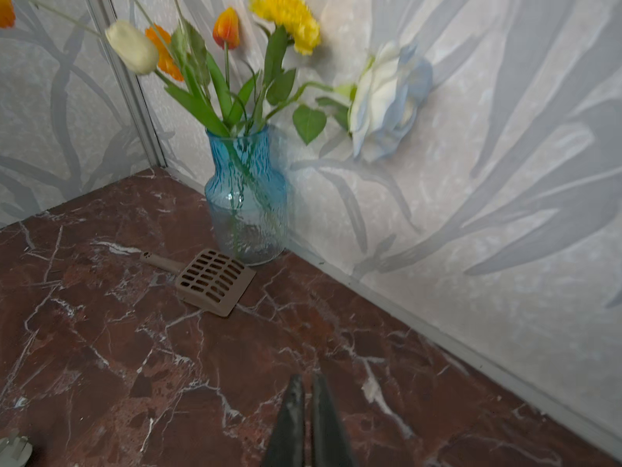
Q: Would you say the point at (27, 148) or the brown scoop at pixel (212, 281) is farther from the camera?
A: point at (27, 148)
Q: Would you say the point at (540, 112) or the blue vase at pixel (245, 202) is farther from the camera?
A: blue vase at pixel (245, 202)
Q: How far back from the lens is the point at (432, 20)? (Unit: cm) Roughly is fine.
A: 23
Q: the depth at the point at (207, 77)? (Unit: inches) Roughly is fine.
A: 13
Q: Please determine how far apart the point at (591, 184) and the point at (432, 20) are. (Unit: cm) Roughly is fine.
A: 18
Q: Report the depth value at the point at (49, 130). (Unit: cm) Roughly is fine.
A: 52
